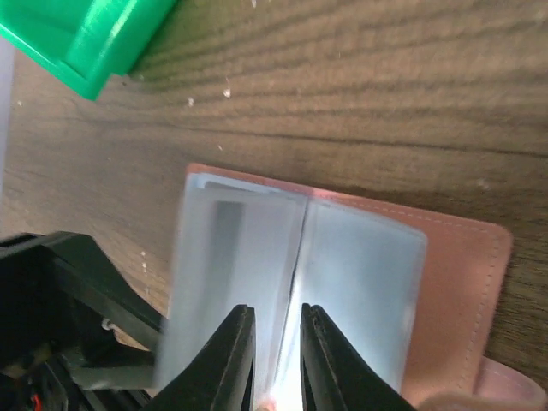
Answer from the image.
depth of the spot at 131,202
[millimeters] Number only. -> 248
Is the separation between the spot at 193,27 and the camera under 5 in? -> no
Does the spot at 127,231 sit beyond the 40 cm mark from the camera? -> no
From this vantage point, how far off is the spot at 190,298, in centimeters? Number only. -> 10
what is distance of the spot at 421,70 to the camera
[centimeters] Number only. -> 12
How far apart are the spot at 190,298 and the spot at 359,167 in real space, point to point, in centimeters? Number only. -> 8
